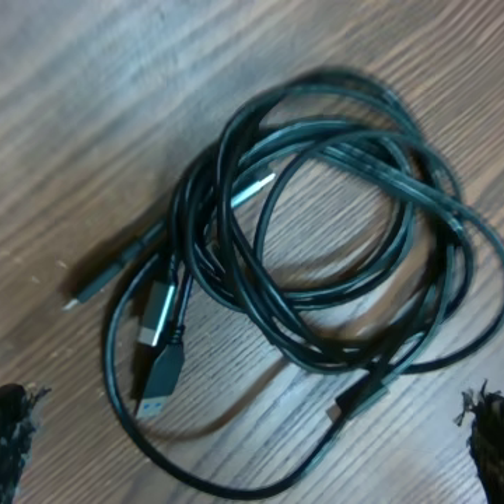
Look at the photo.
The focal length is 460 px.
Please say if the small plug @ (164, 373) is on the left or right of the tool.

Easy: left.

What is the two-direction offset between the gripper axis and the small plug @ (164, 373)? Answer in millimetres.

It's 39 mm to the left and 60 mm down.

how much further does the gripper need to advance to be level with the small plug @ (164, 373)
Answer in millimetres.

Close to 81 mm.

